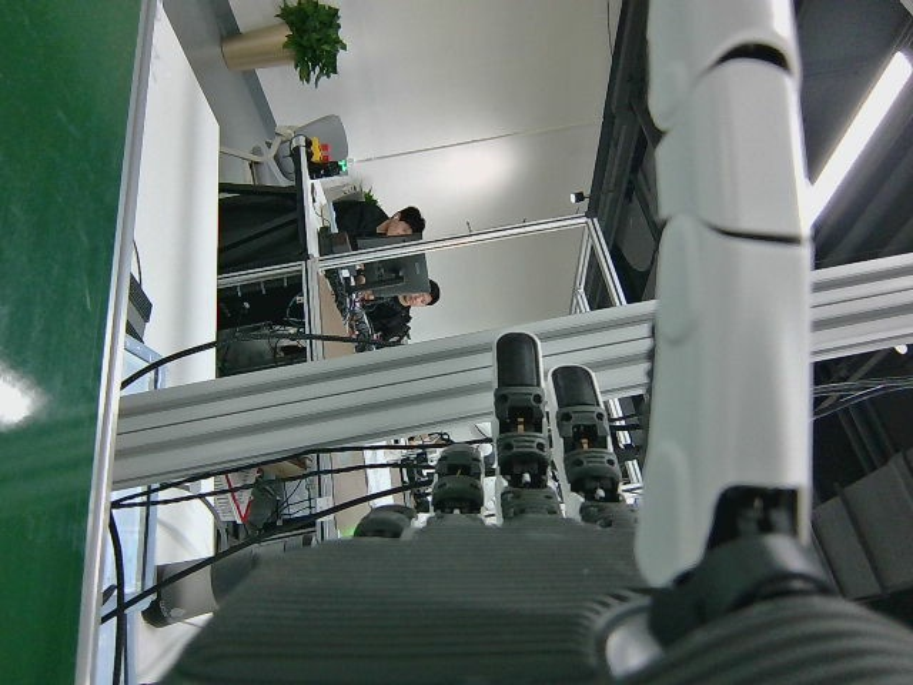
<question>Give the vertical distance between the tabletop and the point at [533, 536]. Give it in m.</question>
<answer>Its height is 0.165 metres.</answer>
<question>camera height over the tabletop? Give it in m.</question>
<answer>It's 0.153 metres up.</answer>
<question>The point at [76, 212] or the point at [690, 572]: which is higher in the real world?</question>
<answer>The point at [690, 572] is higher.</answer>
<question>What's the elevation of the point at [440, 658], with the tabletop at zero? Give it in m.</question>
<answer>Its height is 0.149 metres.</answer>
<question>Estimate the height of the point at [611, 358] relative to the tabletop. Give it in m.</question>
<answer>It's 0.284 metres up.</answer>
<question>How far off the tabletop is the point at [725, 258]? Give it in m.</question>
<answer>Its height is 0.187 metres.</answer>
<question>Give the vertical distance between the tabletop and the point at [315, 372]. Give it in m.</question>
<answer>Its height is 0.075 metres.</answer>
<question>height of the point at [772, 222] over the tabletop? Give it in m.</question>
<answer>Its height is 0.193 metres.</answer>
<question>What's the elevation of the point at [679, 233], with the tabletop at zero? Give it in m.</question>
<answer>Its height is 0.185 metres.</answer>
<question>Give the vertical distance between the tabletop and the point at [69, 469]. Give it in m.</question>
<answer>It's 0.000 metres up.</answer>
